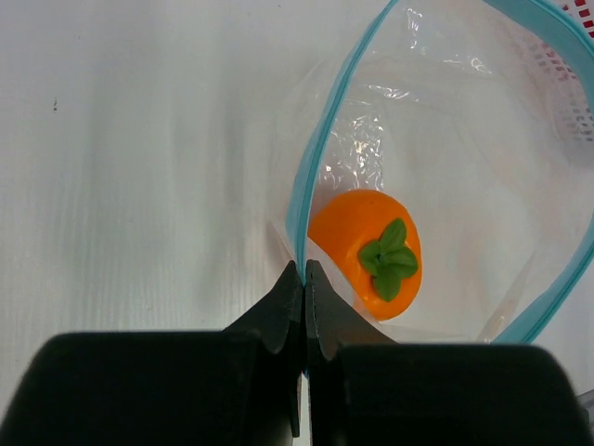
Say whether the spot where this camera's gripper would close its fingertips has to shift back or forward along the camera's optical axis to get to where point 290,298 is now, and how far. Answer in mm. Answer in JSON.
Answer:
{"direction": "back", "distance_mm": 48}

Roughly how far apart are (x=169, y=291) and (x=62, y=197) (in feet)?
0.246

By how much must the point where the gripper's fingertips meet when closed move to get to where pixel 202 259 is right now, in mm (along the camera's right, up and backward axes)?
(-61, -3, -72)

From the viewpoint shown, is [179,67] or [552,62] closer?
[179,67]

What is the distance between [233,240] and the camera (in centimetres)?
23.1

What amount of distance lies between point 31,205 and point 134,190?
0.048 metres

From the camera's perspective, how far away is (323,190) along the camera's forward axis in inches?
10.35

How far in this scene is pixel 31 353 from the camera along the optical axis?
0.589ft

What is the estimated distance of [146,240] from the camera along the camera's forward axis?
0.672 ft

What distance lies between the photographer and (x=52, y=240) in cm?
18.2

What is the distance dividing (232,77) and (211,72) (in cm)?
1.4

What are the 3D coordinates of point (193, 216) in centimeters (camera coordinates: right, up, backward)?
(-6.5, 0.4, -21.8)

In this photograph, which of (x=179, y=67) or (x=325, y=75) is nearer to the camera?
(x=179, y=67)

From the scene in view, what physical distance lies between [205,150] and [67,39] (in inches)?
3.43

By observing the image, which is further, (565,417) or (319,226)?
(319,226)

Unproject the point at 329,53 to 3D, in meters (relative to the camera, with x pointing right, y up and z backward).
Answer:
(0.021, 0.124, -0.263)

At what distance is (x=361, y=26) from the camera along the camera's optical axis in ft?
0.907

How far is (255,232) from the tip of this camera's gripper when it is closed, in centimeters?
9.5

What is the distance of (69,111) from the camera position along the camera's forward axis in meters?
0.184

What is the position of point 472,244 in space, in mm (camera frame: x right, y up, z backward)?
(167, -21, -353)

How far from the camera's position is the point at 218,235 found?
0.226m

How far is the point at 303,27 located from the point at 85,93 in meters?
0.147

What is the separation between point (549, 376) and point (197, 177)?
20.9 centimetres

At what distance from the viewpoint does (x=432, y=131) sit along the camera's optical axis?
319 millimetres

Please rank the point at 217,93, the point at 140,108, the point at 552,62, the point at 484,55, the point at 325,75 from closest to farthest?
the point at 140,108, the point at 217,93, the point at 325,75, the point at 484,55, the point at 552,62

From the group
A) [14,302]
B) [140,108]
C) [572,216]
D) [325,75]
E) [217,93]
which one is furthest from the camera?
[572,216]

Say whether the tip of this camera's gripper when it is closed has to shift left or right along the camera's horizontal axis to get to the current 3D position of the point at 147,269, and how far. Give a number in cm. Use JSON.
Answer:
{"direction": "left", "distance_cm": 8.9}
